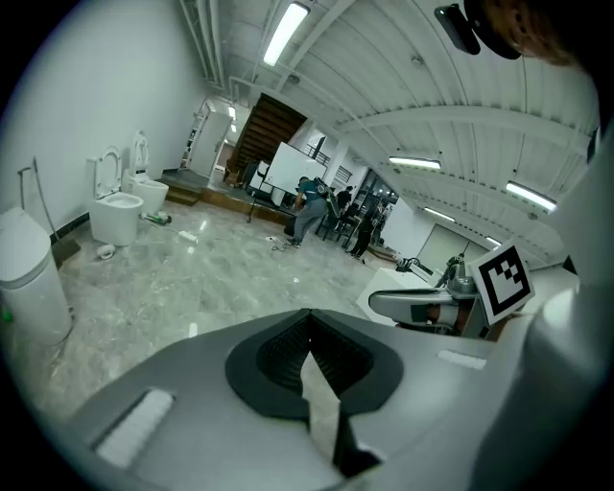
point x=255, y=185 vs point x=425, y=262 farther: point x=425, y=262
point x=400, y=168 depth from viewpoint: 3.14 meters
point x=427, y=175/point x=203, y=259 farther from lens: point x=427, y=175
point x=210, y=121 to point x=255, y=185 straight line: 2.44 meters
point x=210, y=121 camera distance: 2.90 meters
